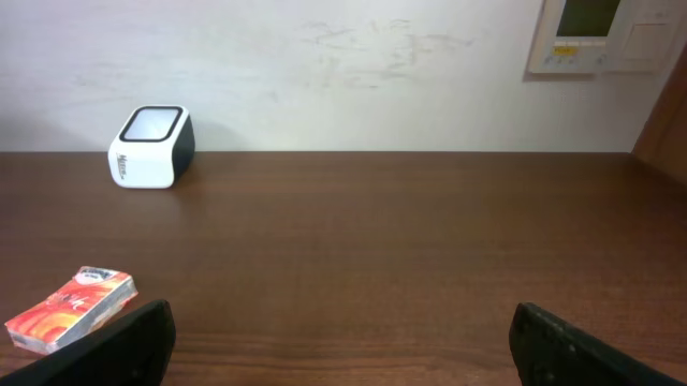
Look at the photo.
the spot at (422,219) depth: 17.5 inches
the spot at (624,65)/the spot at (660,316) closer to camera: The spot at (660,316)
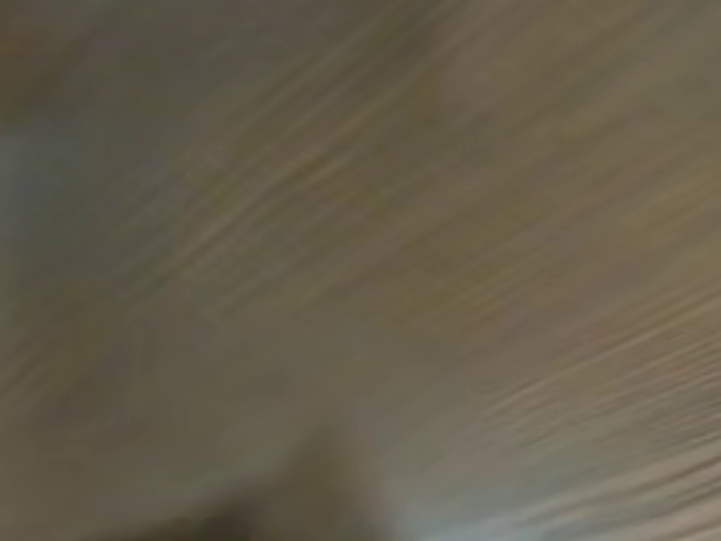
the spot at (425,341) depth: 13.7 inches
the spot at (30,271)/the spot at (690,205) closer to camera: The spot at (690,205)
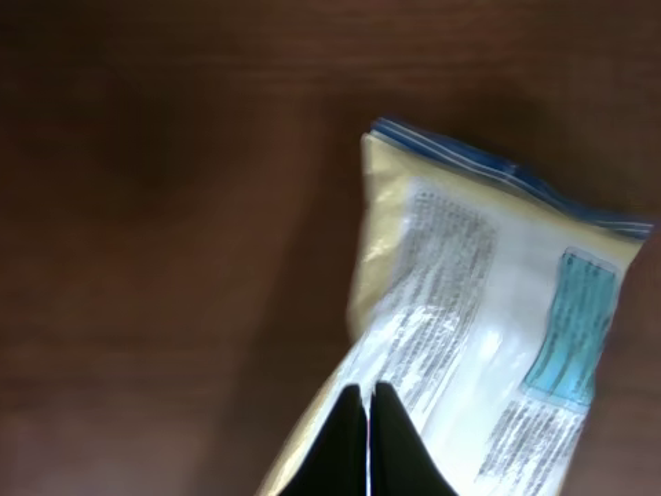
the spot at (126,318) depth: 9.6 inches
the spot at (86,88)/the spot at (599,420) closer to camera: The spot at (599,420)
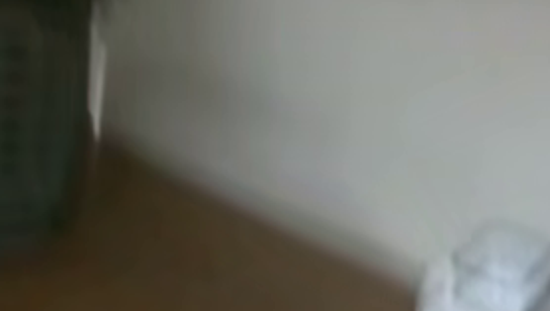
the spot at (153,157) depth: 38.5 inches
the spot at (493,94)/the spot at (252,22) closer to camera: The spot at (493,94)
